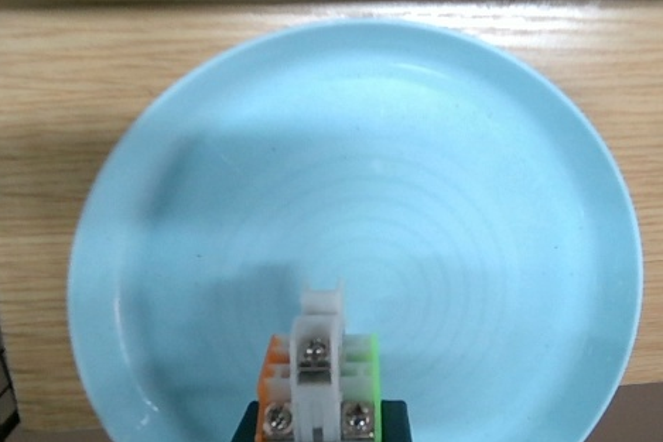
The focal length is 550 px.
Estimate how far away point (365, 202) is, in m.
0.182
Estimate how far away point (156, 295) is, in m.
0.181
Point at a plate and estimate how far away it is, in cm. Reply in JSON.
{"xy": [372, 208], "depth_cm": 18.3}
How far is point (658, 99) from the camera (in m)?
0.188
